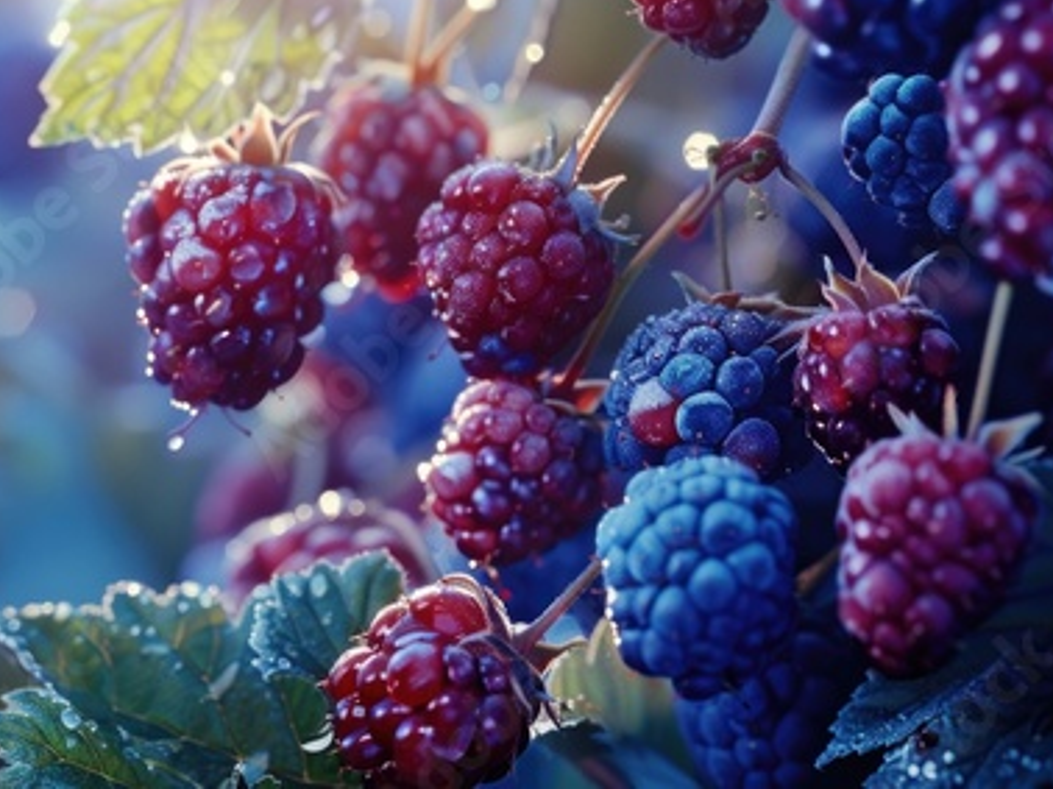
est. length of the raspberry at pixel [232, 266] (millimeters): 30
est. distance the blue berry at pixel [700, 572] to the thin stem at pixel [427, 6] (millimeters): 104
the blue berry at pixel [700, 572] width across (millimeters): 20
